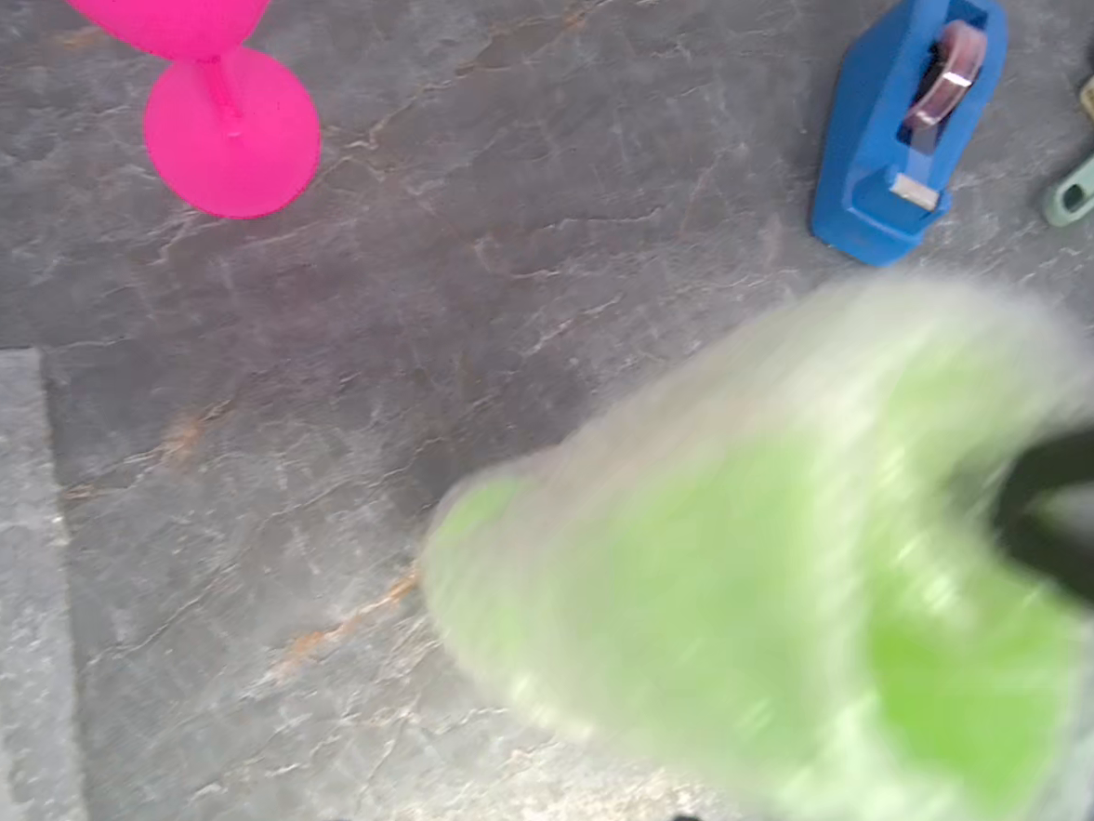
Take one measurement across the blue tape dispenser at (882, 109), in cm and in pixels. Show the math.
True size ≈ 6.9 cm
Edge pixels: (836, 92), (968, 142)
Size in the image = sqrt((968 - 836)^2 + (142 - 92)^2) = 141 px
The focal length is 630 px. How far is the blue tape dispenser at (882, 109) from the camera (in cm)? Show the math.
Depth = focal length * true size / size in the image = 630 * 6.9 / 141 = 30.8 cm
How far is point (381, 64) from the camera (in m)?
0.30
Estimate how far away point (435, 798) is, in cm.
27.9
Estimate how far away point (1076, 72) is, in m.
0.38
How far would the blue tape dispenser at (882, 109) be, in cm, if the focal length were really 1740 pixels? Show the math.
Depth = focal length * true size / size in the image = 1740 * 6.9 / 141 = 85.1 cm
